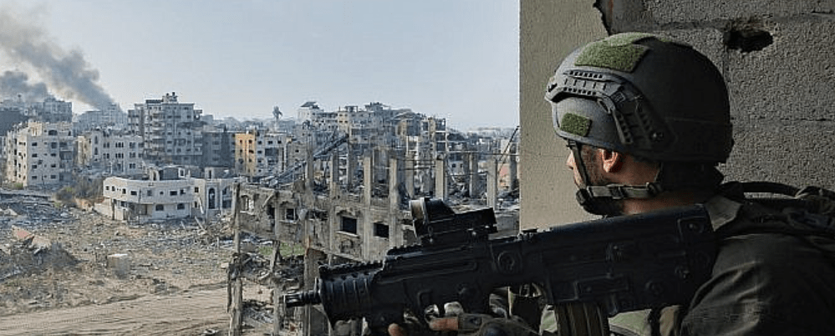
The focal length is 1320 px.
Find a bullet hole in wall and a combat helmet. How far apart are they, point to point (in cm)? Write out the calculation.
Bullet hole in wall: at (747, 38), depth ≈ 230.2 cm
Combat helmet: at (642, 106), depth ≈ 192.2 cm
Offset across the image ≈ 28.2 cm
Depth offset = 230.2 − 192.2 = 38.0 cm
Distance = √(offset across the image² + depth offset²) = √(28.2² + 38.0²) = 47.3 cm
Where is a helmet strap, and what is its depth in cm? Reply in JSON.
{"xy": [608, 191], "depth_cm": 195.3}
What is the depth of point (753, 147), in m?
2.303
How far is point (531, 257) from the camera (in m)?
1.837
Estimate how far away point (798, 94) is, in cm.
225.2
